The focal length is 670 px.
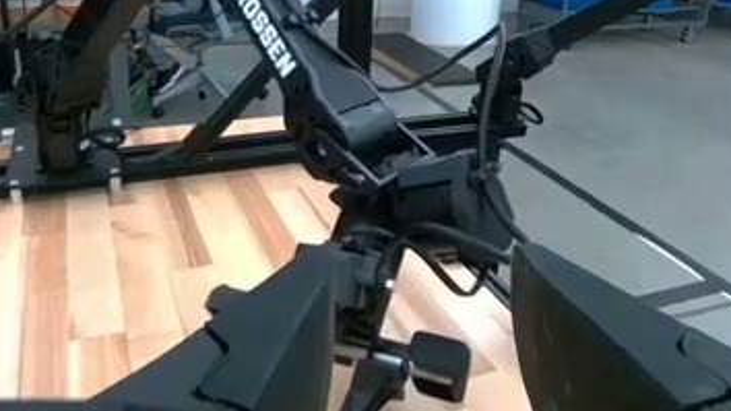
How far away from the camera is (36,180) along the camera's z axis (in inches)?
29.48

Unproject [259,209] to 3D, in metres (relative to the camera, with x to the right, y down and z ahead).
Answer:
(-0.118, 0.004, 0.746)

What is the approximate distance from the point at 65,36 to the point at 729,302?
2037 millimetres

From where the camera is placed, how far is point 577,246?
2.309m

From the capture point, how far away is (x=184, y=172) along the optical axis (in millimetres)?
821

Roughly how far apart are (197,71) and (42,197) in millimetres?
2651

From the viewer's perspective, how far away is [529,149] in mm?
3016

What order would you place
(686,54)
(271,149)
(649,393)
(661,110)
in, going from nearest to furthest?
(649,393) < (271,149) < (661,110) < (686,54)

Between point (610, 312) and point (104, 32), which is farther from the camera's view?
point (104, 32)

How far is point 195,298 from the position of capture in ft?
1.953

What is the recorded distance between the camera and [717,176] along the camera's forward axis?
2838 mm

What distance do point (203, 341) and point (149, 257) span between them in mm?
614

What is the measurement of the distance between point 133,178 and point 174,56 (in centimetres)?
260.7

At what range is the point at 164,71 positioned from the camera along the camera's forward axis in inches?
123.46

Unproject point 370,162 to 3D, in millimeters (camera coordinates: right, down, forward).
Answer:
(4, -32, 489)

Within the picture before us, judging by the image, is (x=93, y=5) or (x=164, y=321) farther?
(x=93, y=5)

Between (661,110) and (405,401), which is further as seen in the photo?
(661,110)

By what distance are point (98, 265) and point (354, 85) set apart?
1.022ft

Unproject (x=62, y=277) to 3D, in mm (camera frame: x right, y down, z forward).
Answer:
(-278, 66, 617)

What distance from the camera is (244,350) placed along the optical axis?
0.070m

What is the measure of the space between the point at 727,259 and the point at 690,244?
0.420ft

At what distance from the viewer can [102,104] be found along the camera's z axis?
77.8 cm

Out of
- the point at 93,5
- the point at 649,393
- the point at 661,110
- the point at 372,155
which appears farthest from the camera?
the point at 661,110
